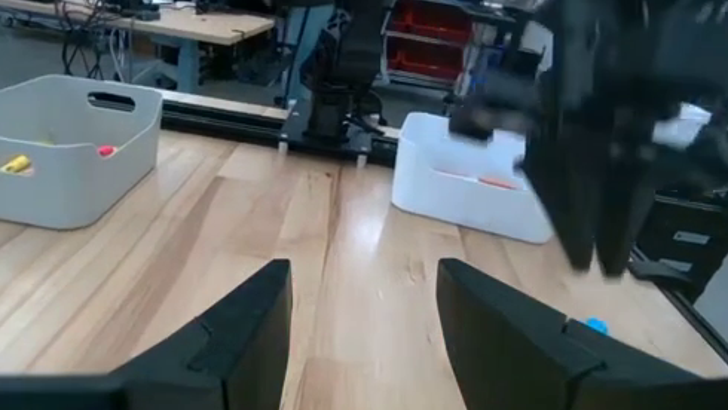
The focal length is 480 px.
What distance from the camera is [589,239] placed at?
0.980 feet

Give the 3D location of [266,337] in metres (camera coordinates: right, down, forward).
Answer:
(-0.016, 0.022, 0.079)

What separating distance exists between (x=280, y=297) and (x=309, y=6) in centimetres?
51.8

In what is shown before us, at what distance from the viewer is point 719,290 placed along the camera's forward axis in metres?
2.360

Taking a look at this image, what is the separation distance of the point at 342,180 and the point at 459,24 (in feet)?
12.292

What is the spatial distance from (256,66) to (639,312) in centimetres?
246.1

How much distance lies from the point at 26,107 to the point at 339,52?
353 millimetres

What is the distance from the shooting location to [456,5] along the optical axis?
3816 mm

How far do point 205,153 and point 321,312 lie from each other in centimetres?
31.5

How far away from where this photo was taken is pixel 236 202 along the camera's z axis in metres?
0.496

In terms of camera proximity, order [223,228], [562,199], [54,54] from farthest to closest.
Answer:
1. [54,54]
2. [223,228]
3. [562,199]

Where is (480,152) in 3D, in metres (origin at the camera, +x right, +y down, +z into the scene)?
(0.148, -0.068, 0.629)

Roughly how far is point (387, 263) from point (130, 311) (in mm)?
222

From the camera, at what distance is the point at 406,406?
11.98 inches

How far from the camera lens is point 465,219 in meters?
0.534

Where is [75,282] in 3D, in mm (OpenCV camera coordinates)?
(-214, 58, 339)

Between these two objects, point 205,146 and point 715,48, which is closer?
point 715,48

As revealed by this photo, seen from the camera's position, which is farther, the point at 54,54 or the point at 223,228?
the point at 54,54

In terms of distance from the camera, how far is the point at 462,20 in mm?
3953

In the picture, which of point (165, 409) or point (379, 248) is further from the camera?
point (379, 248)

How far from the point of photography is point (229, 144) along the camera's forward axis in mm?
634

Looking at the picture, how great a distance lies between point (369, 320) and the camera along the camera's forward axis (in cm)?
37.1

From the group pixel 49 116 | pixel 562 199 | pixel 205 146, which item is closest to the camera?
pixel 562 199
